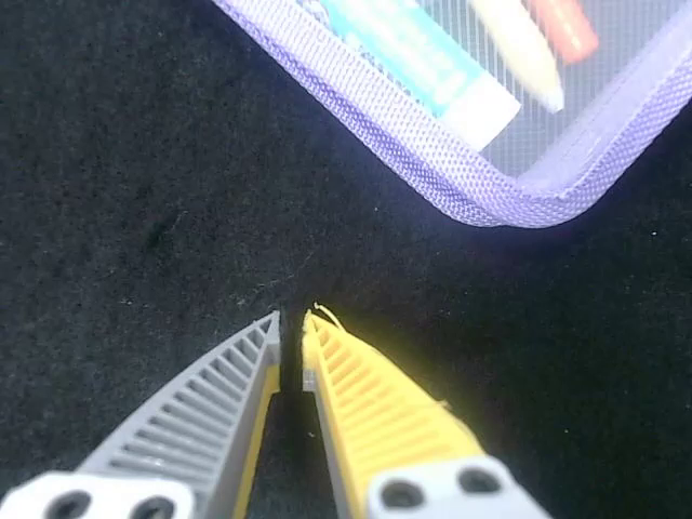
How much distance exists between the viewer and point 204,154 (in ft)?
0.446

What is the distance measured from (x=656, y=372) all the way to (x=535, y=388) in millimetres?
34

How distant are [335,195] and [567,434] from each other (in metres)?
0.090

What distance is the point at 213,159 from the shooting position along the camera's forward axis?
0.446 feet

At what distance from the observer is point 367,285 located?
0.134 metres

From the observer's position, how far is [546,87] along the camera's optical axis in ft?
0.444

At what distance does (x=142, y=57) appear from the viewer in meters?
0.137

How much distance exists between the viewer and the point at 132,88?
5.39 inches

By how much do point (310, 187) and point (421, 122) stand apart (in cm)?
3.7

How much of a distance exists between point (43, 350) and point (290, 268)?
69 mm

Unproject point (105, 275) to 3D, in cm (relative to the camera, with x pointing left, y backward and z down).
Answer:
(6.2, -13.4, 0.6)

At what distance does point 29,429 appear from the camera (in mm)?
131

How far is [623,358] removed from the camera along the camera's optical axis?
13.5 cm

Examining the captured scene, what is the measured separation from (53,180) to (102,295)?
0.034 meters

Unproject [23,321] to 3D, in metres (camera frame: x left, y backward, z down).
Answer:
(0.083, -0.133, 0.018)

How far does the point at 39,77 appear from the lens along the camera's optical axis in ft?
0.448

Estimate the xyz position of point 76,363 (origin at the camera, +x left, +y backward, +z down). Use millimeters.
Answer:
(69, -132, 29)

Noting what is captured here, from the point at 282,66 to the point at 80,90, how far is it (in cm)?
5.6
